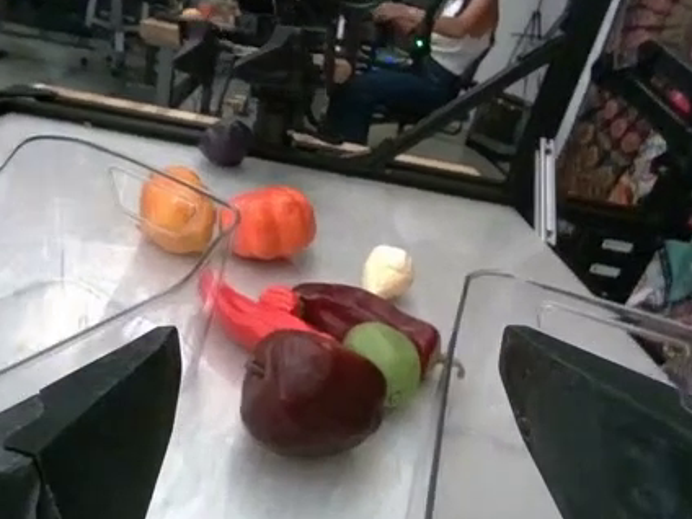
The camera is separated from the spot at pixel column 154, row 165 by 24.9 inches.
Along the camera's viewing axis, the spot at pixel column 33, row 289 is 14.3 inches out.
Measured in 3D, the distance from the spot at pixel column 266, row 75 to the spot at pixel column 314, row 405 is 13.5 inches.
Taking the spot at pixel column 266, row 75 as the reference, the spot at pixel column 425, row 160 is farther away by 16.3 inches.
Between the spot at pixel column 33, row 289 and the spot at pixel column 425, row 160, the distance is 26.6 inches.
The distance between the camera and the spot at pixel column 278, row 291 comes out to 15.4 inches.
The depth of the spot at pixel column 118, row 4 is 162.3 inches.
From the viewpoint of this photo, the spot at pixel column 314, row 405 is 10.4 inches away.
